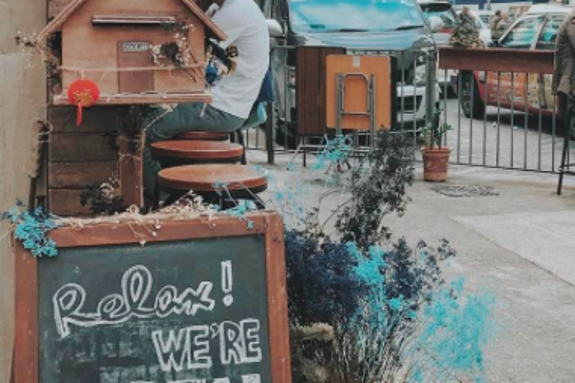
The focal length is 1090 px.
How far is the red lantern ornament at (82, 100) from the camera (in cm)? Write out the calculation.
Endpoints: (80, 78), (80, 124)
Physical size ≈ 13.6 cm
Size in the image = 124 − 78 = 46 px
Distance = focal length × physical size / size in the image = 1090 × 13.6 / 46 = 322.3 cm
